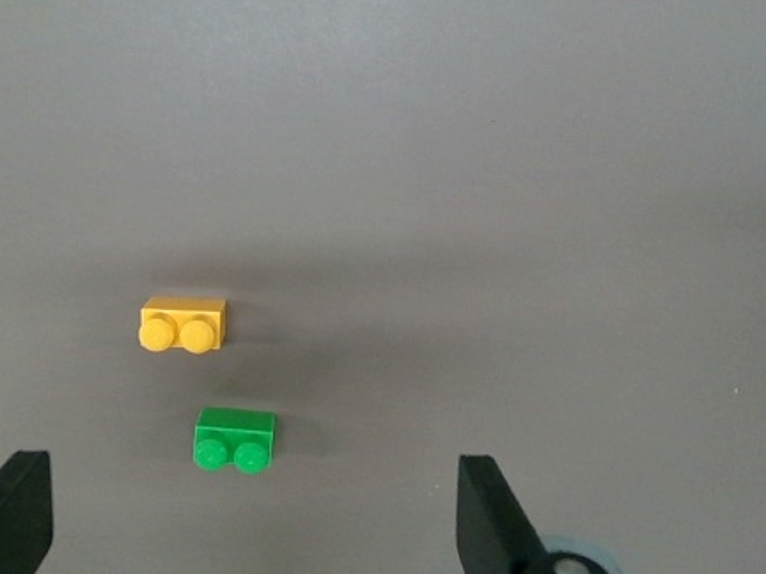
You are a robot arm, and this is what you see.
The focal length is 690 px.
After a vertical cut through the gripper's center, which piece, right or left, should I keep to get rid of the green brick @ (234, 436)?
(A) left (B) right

B

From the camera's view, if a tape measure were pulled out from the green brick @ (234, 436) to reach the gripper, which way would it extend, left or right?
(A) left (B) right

B

